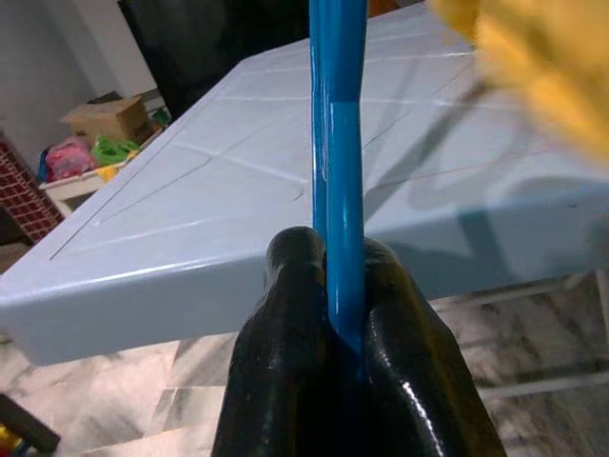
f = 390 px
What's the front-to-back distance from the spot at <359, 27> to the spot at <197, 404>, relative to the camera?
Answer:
37.9 inches
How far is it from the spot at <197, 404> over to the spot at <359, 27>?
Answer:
44.3 inches
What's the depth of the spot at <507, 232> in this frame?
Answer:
6.0 inches
